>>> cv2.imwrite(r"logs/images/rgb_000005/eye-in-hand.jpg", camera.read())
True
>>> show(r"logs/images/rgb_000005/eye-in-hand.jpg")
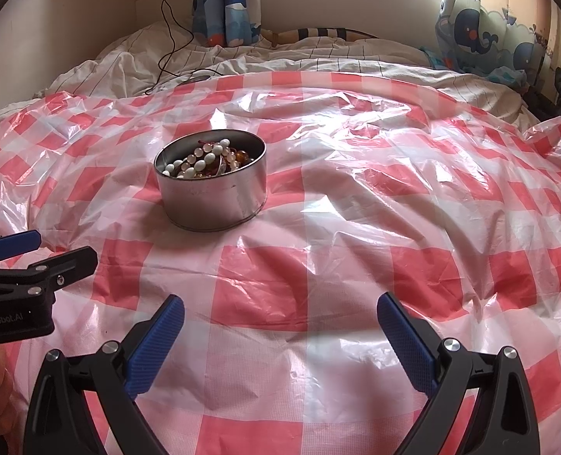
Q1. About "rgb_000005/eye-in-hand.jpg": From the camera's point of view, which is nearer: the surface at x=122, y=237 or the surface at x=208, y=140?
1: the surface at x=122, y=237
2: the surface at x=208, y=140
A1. 1

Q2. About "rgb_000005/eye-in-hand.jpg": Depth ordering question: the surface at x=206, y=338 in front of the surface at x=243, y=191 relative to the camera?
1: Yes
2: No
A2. 1

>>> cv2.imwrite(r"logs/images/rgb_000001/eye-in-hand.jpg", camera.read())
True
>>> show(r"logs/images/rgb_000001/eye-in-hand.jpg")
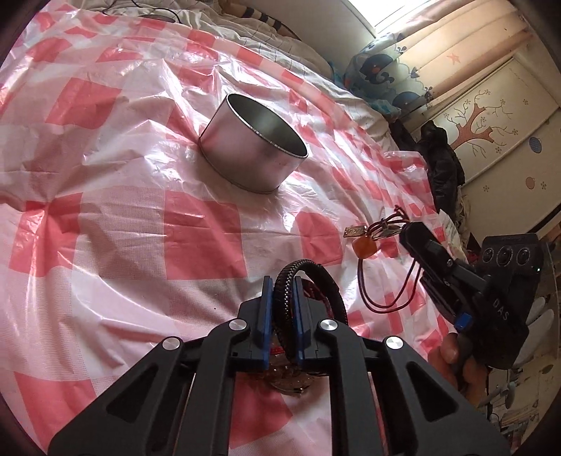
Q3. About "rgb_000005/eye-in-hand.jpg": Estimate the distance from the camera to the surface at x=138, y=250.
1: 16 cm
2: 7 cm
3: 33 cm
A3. 1

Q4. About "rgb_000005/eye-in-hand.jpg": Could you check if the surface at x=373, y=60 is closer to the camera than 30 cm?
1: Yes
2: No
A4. 2

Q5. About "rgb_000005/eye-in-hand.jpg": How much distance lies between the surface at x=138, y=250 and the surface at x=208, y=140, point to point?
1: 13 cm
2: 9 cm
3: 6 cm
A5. 1

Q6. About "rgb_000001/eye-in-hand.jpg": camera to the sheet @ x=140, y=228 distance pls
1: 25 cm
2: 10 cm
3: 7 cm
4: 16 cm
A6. 2

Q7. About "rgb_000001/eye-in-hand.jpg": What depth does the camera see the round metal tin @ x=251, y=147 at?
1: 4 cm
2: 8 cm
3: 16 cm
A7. 3

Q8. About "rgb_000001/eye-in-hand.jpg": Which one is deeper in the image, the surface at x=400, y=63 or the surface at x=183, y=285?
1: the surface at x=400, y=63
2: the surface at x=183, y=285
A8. 1

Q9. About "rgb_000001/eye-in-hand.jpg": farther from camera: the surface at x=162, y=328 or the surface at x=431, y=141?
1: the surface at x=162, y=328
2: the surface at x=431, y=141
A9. 2

